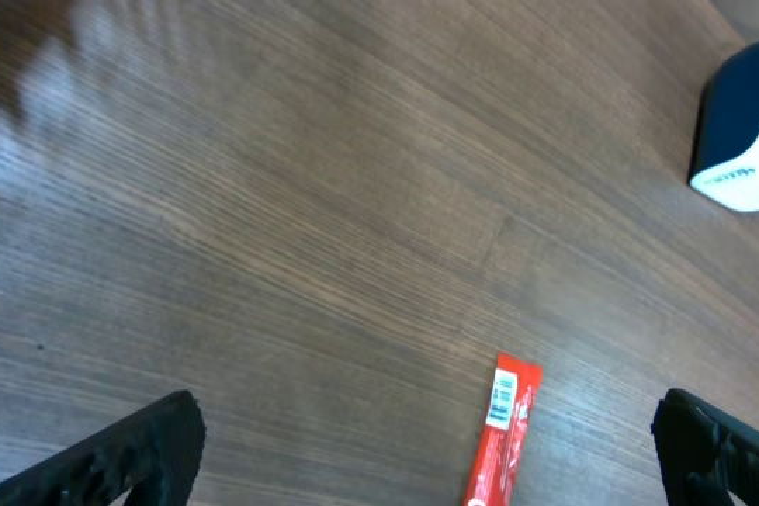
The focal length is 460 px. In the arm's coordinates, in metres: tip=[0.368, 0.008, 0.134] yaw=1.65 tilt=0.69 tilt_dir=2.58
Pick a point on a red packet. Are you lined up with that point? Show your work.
Red packet: pixel (519, 374)
Where the gripper would land if lowered straight down: (298, 343)
Offset right in the image ≈ 0.135 m
Offset up in the image ≈ -0.025 m
Image right, in the arm's axes = (cos(yaw), sin(yaw)) = (cos(1.65), sin(1.65)) = (-0.079, 0.997)
Image up, in the arm's axes = (-sin(yaw), cos(yaw)) = (-0.997, -0.079)
Move = offset right × image right + offset up × image up = 0.135 × (-0.079, 0.997) + (-0.025) × (-0.997, -0.079) = (0.014, 0.137) m
Target = tip + move = (0.368, 0.008) + (0.014, 0.137) = (0.382, 0.145) m
Length of the move = √(0.014² + 0.137²) = 0.138 m
Lined up (within 0.02 m)? 0.138 ≥ 0.02, so no
